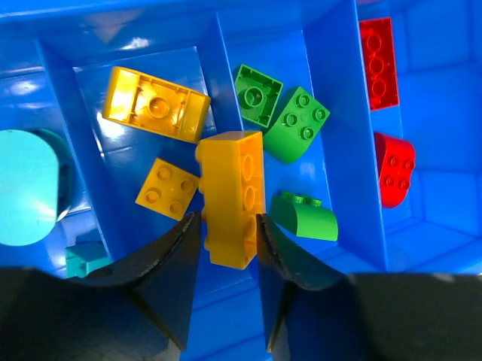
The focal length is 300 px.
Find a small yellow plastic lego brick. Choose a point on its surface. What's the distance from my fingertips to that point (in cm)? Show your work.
Where the fingertips would meet: pixel (228, 217), depth ~ 14.9 cm
Small yellow plastic lego brick: pixel (144, 101), depth ~ 17.6 cm
Ahead = object depth - fingertip depth = 17.6 - 14.9 = 2.7 cm
Right of the fingertips ~ -5.1 cm
Down from the fingertips ~ -6.6 cm
Distance = sqrt(ahead**2 + right**2 + down**2) = sqrt(2.7**2 + (-5.1)**2 + (-6.6)**2) = 8.8 cm
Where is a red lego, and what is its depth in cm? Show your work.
Pixel: (395, 153)
Edges: (394, 137), (400, 202)
Span in the image = sqrt((400 - 394)**2 + (202 - 137)**2) = 65 px
Physical span ~ 5.5 cm
Depth = focal length * physical span / span in the image = 300 * 5.5 / 65 = 25.4 cm
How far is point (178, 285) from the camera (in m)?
0.097
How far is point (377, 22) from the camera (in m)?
0.210
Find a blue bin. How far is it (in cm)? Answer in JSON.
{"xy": [61, 47], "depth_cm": 14.0}
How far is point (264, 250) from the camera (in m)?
0.105
